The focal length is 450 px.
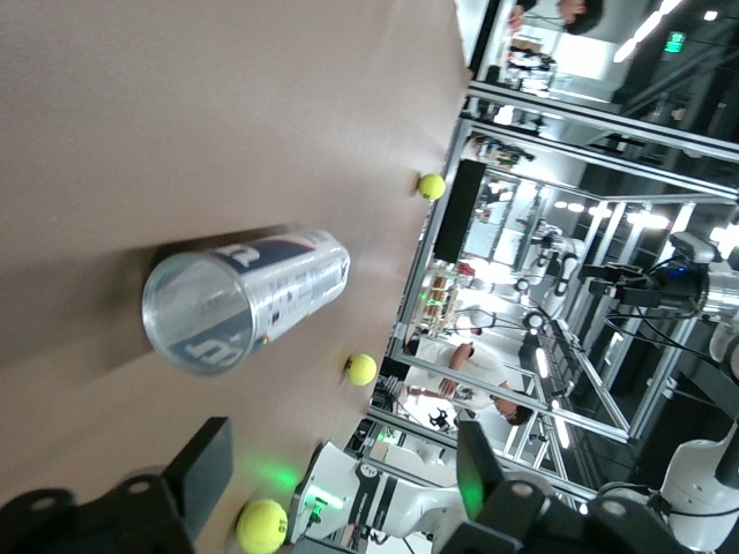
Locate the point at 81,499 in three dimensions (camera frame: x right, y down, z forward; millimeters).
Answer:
(-181, 134, 274)

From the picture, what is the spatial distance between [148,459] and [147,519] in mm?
282

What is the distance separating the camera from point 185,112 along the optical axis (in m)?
0.26

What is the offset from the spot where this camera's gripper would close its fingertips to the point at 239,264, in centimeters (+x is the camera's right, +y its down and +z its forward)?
(-7.4, -7.3, 11.7)

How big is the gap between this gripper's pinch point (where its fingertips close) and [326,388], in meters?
0.71

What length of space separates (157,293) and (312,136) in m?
0.23

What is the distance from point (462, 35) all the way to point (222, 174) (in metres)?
0.98

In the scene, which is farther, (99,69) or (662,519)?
(662,519)

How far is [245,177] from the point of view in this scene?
0.34m

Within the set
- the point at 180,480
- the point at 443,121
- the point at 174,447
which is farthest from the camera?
the point at 443,121

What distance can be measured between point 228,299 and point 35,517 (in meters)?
0.18

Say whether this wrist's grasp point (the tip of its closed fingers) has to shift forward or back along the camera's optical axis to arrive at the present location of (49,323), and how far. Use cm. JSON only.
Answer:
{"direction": "forward", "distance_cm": 4.9}

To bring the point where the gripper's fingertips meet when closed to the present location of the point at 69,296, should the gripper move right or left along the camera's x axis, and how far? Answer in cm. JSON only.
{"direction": "left", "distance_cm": 14.0}

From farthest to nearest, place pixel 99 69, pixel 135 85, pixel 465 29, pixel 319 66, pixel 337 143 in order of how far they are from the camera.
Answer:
pixel 465 29, pixel 337 143, pixel 319 66, pixel 135 85, pixel 99 69

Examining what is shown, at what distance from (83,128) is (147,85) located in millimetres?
43

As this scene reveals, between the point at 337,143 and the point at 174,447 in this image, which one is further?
the point at 337,143

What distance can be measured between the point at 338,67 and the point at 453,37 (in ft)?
2.10

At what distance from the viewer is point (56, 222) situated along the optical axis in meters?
0.20

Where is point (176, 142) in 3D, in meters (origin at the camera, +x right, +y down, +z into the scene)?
(-0.114, -0.081, 0.257)

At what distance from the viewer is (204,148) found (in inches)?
11.19

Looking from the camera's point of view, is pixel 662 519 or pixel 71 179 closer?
pixel 71 179

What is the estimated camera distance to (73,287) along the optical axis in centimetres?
22.0

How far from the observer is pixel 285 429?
671 millimetres

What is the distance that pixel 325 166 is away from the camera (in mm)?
492

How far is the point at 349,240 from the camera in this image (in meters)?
0.68

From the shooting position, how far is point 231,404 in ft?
1.48

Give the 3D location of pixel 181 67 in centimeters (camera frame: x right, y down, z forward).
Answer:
(-10.5, -11.7, 24.3)
